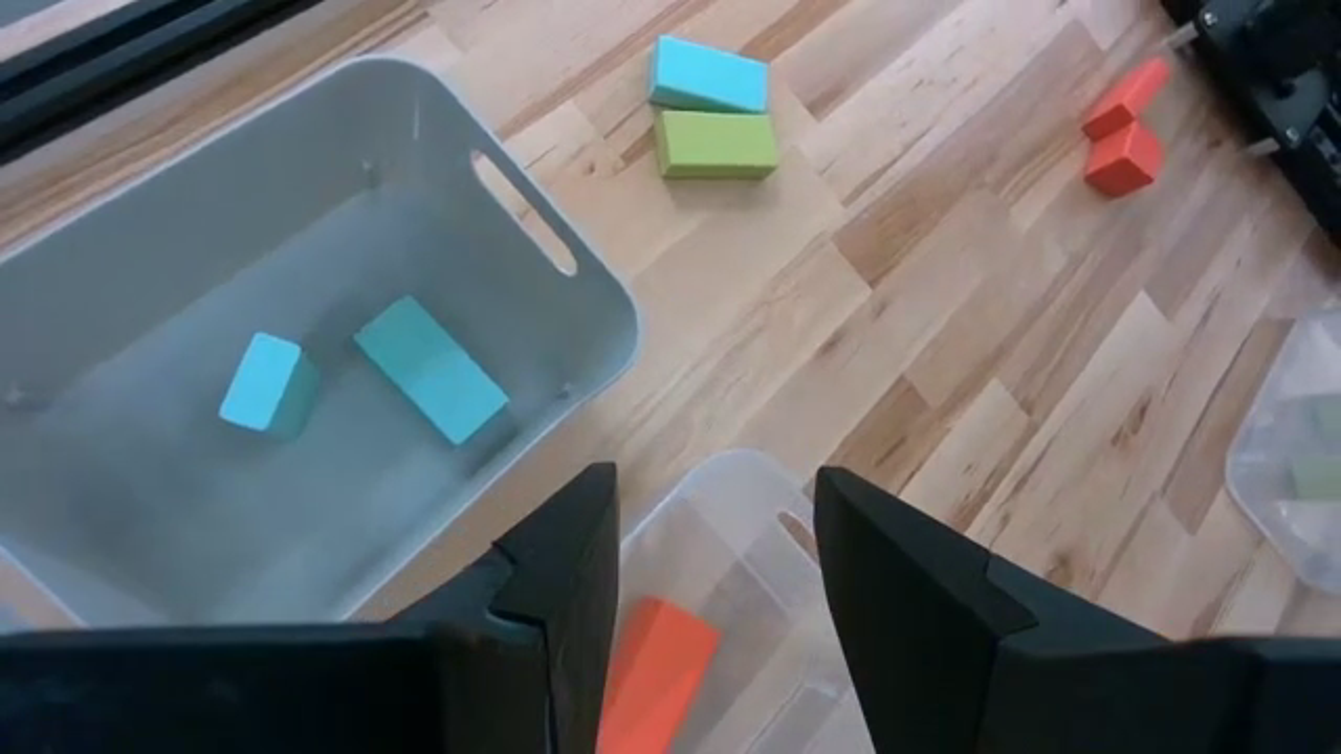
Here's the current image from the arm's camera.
the yellow-green arch block @ <715, 145> physical width (centimeters): 3.3
the yellow-green arch block @ <715, 145> or the cyan cube @ <273, 390> farther away: yellow-green arch block
physical length of the yellow-green arch block @ <715, 145> (centimeters): 6.4
the cyan cube @ <273, 390> to the yellow-green arch block @ <715, 145> straight line (centimeters): 23.2
